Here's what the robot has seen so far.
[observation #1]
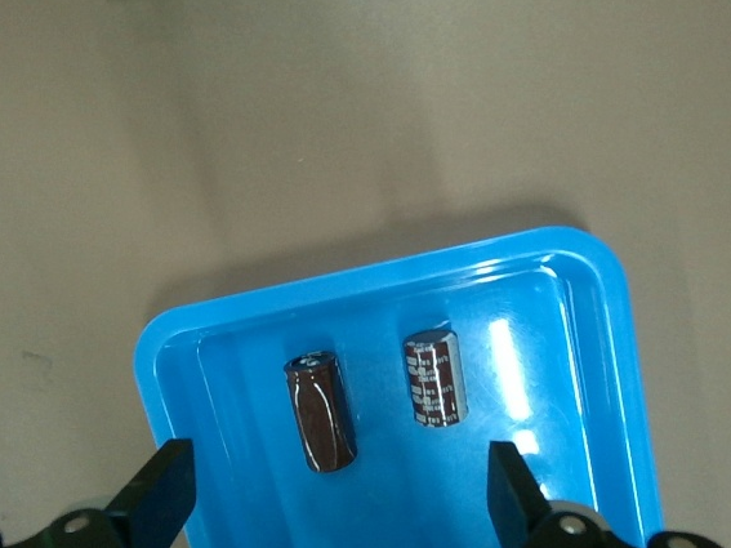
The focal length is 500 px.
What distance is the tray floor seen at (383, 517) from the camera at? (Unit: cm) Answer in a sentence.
From where the picture was taken, the tray floor seen at (383, 517) is about 30.8 centimetres away.

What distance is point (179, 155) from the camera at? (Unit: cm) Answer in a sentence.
The image puts point (179, 155) at a depth of 28.4 centimetres.

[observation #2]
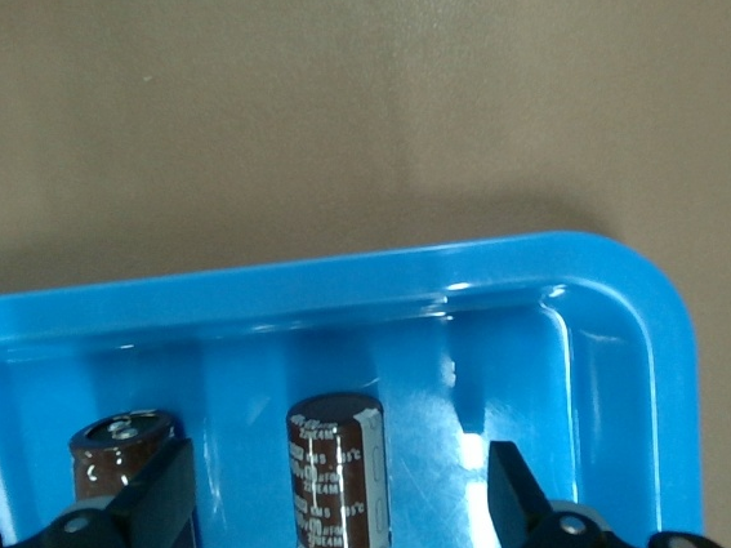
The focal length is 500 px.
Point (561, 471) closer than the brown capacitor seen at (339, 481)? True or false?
false

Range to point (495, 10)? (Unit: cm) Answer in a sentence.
The z-distance from the camera to point (495, 10) is 15.2 centimetres.

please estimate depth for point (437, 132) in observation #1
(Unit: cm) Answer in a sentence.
The depth of point (437, 132) in observation #1 is 26.8 centimetres.

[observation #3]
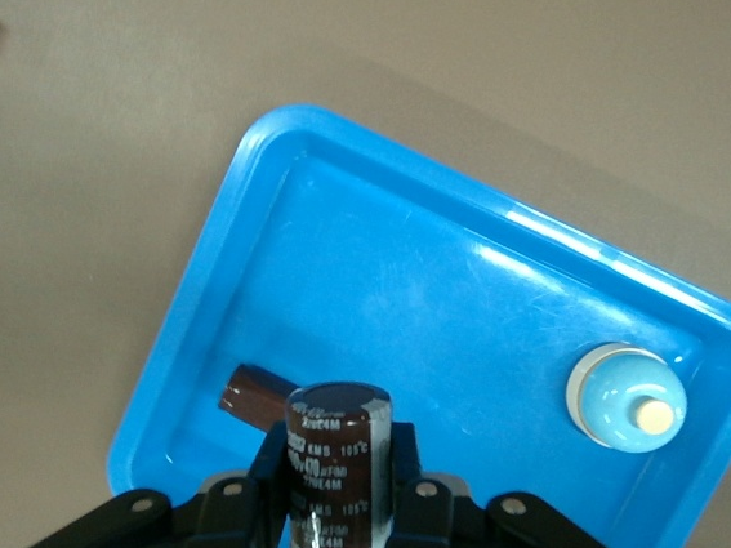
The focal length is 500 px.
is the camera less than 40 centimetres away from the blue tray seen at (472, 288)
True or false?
true

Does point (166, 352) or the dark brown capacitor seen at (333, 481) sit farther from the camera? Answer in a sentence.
Of point (166, 352) and the dark brown capacitor seen at (333, 481), the more remote from the camera is point (166, 352).

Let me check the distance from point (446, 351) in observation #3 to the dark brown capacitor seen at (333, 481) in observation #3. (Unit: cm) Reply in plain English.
Straight-line distance, point (446, 351) in observation #3 to the dark brown capacitor seen at (333, 481) in observation #3: 19.0 centimetres.

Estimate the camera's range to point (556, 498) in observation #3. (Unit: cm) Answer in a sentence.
Point (556, 498) in observation #3 sits 31.6 centimetres from the camera.

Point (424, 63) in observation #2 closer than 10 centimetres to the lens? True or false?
false

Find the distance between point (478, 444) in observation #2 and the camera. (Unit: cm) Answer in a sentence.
From where the picture was taken, point (478, 444) in observation #2 is about 16.7 centimetres away.

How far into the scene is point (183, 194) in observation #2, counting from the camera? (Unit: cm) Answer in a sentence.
Point (183, 194) in observation #2 has a depth from the camera of 16.4 centimetres.

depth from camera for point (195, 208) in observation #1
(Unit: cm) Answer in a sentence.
The depth of point (195, 208) in observation #1 is 28.8 centimetres.

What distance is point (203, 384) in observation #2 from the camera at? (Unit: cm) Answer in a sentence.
The camera sees point (203, 384) in observation #2 at a depth of 17.0 centimetres.

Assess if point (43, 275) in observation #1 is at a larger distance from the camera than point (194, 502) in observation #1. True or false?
true

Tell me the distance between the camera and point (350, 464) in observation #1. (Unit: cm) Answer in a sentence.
Point (350, 464) in observation #1 lies at roughly 30.4 centimetres from the camera.

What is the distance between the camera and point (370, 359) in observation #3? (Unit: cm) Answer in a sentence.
From where the picture was taken, point (370, 359) in observation #3 is about 31.1 centimetres away.

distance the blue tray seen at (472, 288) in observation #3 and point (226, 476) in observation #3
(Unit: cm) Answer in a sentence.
The direct distance between the blue tray seen at (472, 288) in observation #3 and point (226, 476) in observation #3 works out to 21.2 centimetres.

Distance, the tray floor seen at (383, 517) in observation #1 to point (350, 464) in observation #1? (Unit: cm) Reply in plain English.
Straight-line distance, the tray floor seen at (383, 517) in observation #1 to point (350, 464) in observation #1: 4.1 centimetres.

